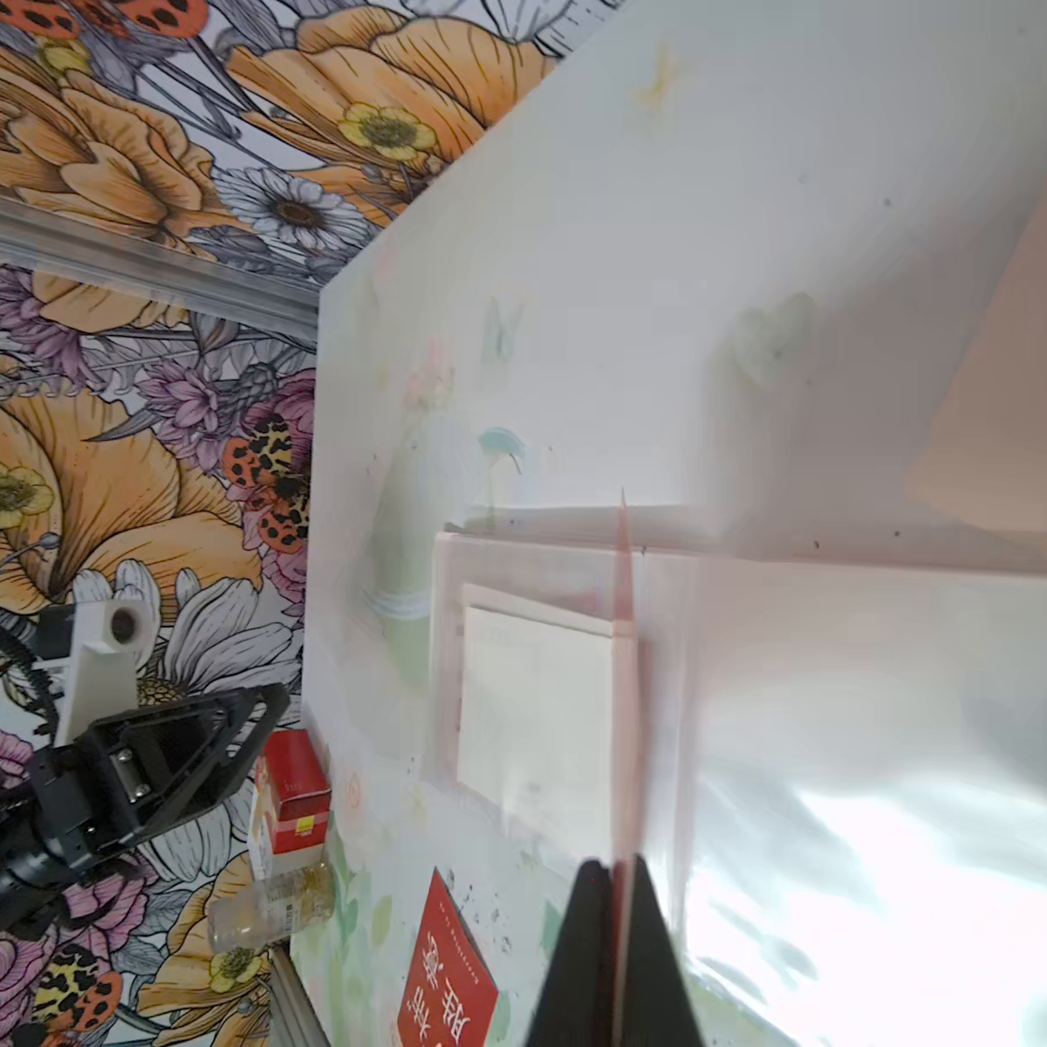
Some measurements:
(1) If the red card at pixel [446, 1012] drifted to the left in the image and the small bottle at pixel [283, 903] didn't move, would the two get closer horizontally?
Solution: yes
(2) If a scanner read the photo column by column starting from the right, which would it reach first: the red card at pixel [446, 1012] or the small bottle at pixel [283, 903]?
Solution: the red card
